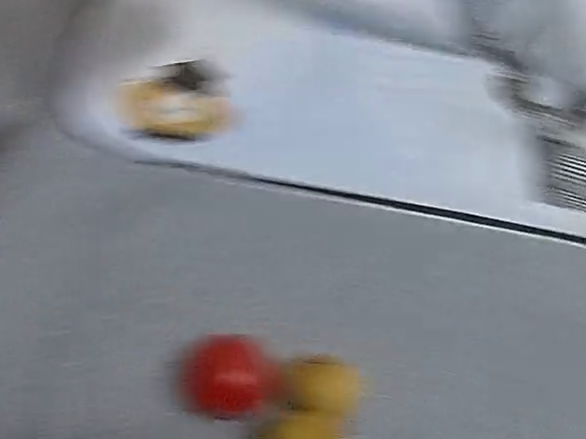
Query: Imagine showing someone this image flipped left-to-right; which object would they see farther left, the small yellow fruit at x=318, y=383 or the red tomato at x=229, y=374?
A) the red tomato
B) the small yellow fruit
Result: B
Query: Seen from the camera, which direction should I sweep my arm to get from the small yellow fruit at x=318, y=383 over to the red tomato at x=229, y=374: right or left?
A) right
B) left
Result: B
